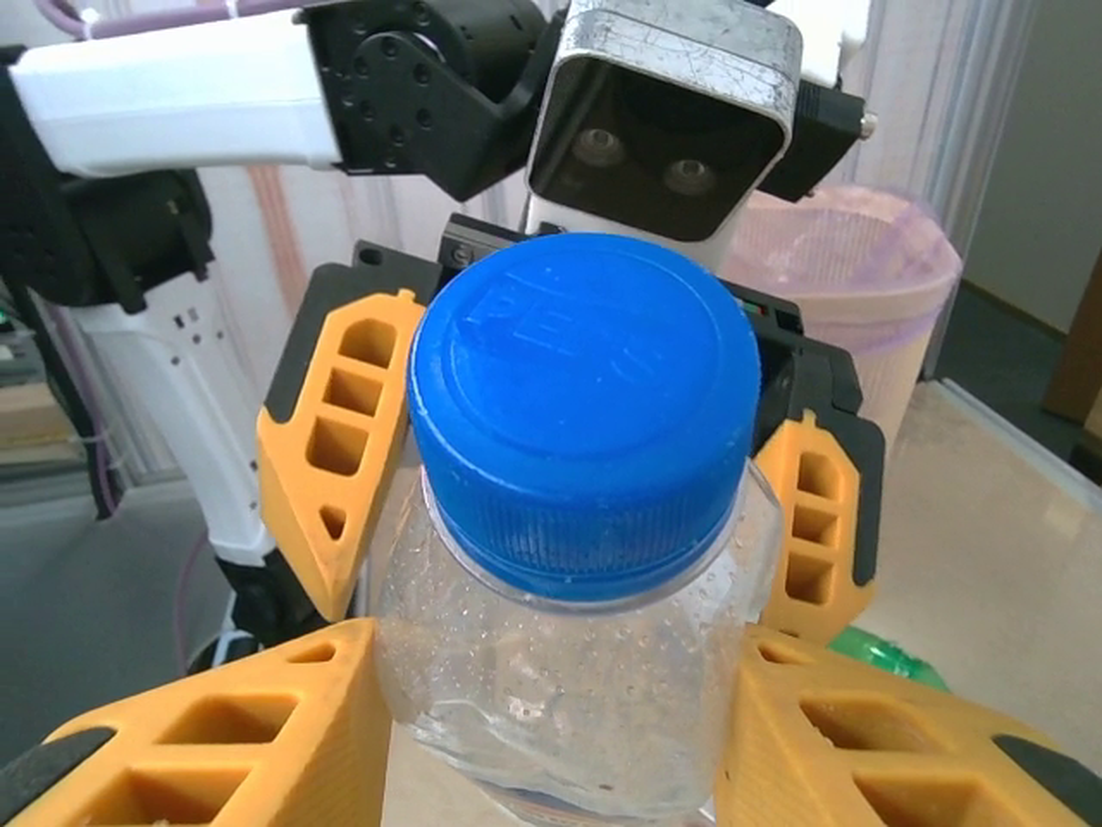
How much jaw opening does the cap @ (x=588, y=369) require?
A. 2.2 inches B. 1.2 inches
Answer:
B
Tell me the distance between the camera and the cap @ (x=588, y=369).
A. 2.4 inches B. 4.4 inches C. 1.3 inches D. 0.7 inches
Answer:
A
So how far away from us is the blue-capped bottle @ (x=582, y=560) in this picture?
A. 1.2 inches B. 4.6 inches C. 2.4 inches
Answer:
C
